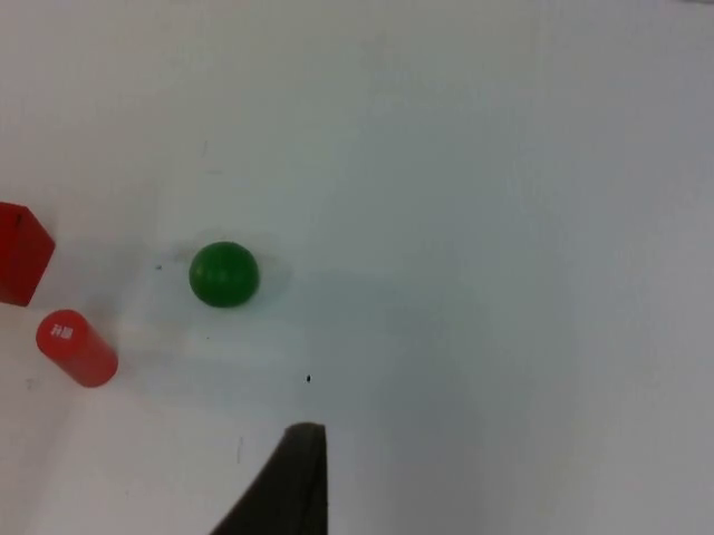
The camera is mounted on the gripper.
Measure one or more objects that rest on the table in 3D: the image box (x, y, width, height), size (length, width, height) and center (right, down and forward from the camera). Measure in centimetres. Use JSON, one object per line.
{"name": "red cylinder", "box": [36, 310, 82, 77], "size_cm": [3.0, 2.8, 6.1], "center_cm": [-16.7, 5.3, 41.5]}
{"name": "green ball", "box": [190, 242, 70, 66], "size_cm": [4.2, 3.6, 4.0], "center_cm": [-8.6, 1.0, 45.2]}

